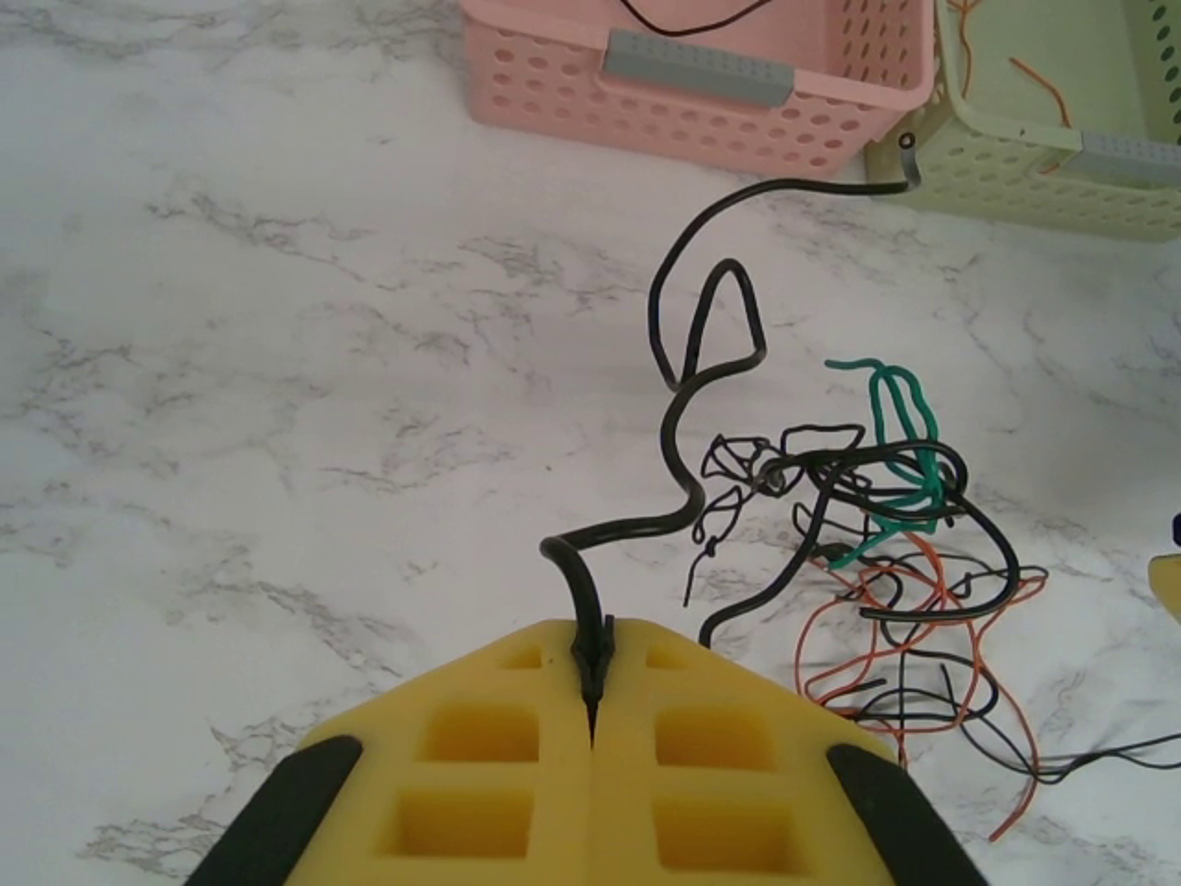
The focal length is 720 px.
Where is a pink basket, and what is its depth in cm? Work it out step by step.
Location: (702, 111)
Opposite edges: (467, 89), (930, 89)
Apparent span = 930 - 467 = 463 px
Physical span ≈ 20.8 cm
Depth = focal length × physical span / apparent span = 720 × 20.8 / 463 = 32.3 cm
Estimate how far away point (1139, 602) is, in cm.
36.2
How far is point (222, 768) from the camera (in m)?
0.274
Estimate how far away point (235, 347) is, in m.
0.314
